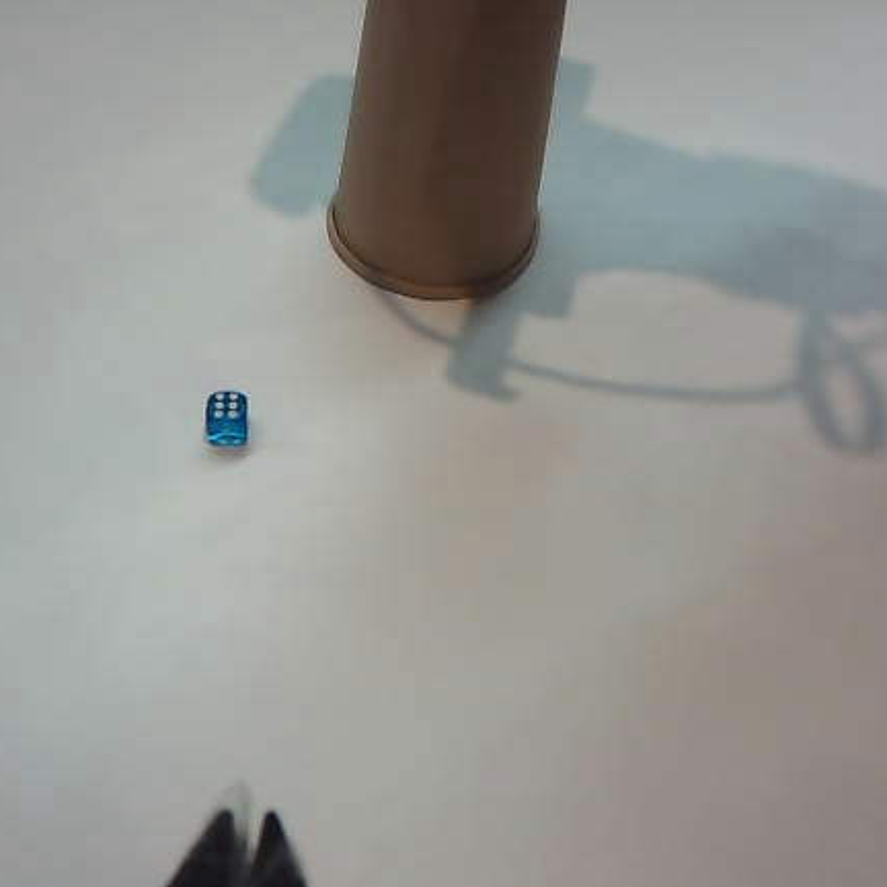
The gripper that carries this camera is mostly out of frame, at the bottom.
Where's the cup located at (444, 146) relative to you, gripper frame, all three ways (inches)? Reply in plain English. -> Approximately 1.5 inches to the right, 1.3 inches up and 8.4 inches forward.
